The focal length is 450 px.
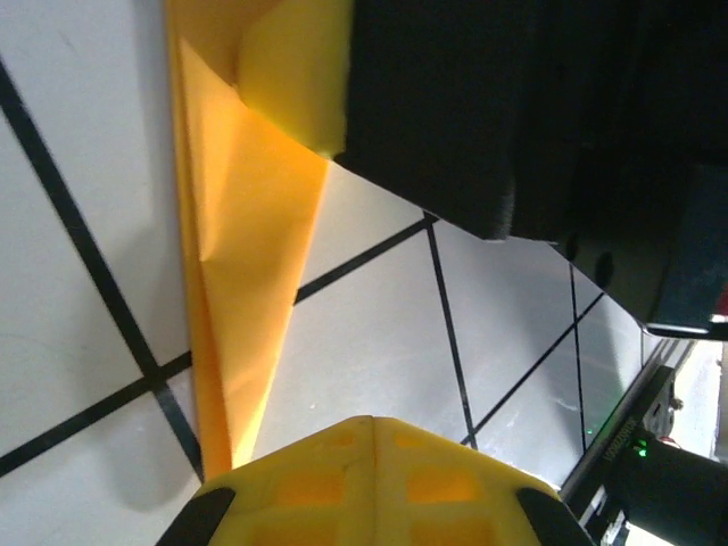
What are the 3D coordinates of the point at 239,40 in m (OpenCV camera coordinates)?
(-0.028, -0.054, 0.102)

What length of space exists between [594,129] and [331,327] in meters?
0.088

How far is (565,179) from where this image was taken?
8.6 centimetres

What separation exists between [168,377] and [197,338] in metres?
0.011

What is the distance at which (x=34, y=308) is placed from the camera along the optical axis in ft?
0.288

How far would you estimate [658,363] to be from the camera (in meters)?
0.372

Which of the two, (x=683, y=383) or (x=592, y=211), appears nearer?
(x=592, y=211)

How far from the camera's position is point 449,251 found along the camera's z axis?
17.0 centimetres

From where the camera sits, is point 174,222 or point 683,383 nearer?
point 174,222

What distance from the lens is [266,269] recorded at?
0.119 m

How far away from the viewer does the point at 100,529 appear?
4.00 inches

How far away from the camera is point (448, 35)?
7.4 cm

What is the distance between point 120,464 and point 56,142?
71 mm

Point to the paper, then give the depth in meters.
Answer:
(240,262), 0.114 meters

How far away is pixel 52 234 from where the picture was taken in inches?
3.46

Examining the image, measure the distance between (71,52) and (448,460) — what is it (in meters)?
0.102

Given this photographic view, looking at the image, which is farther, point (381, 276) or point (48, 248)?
point (381, 276)

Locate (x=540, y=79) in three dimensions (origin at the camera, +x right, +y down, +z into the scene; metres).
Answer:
(0.030, -0.033, 0.075)
